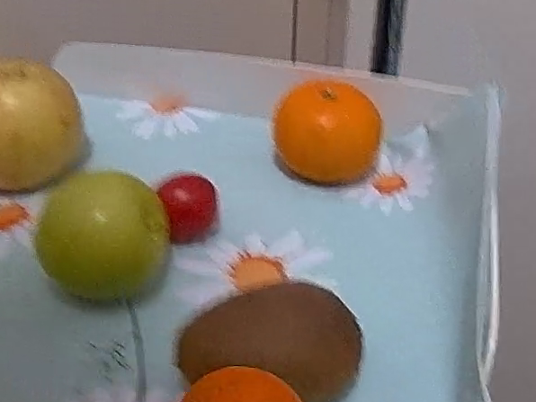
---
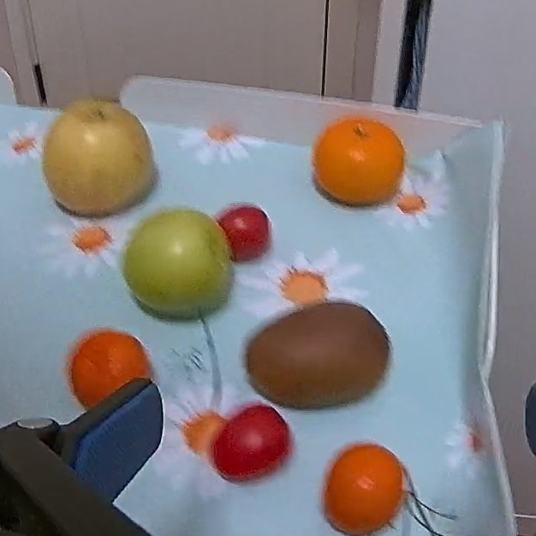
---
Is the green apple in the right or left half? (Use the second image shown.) left
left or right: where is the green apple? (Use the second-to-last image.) left
